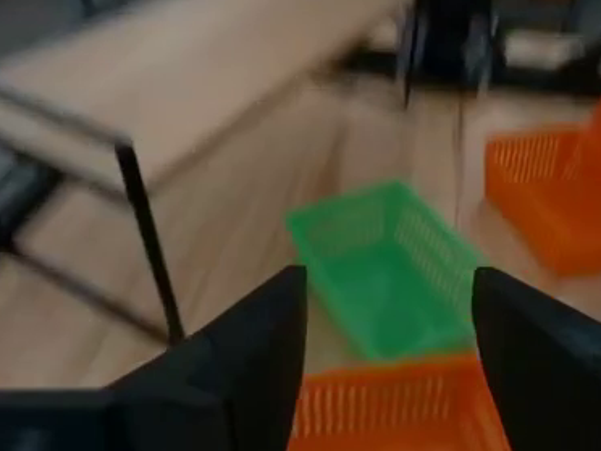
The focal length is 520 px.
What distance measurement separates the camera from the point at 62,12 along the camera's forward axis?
2.951 meters

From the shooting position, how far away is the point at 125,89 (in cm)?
38.1

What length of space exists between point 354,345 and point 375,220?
0.399ft

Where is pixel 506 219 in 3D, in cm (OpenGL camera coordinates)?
(19.8, 0.6, -48.5)

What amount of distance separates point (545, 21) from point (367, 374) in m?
2.274

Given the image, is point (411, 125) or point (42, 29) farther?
point (42, 29)

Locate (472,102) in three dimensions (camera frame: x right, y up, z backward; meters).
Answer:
(0.219, 0.156, -0.641)

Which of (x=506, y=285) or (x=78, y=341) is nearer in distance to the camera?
(x=506, y=285)

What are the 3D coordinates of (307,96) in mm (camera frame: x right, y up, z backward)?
(10, 164, -657)

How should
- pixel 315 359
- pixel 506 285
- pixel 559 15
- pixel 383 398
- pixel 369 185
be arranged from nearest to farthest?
pixel 506 285 → pixel 383 398 → pixel 315 359 → pixel 369 185 → pixel 559 15

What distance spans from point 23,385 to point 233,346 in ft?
1.206

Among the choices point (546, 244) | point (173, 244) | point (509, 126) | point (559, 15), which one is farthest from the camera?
point (559, 15)

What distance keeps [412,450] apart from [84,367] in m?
0.233

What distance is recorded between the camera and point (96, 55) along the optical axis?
41.9 centimetres

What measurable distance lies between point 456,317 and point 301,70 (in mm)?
227

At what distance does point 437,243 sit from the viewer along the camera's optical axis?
0.410m

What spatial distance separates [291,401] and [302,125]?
53.5cm

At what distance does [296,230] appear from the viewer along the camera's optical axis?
1.370 feet

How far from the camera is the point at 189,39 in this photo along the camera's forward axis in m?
0.441

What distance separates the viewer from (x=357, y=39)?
461 mm

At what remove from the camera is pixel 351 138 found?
59.0cm

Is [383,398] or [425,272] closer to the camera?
[383,398]

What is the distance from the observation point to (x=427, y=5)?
2.015 ft
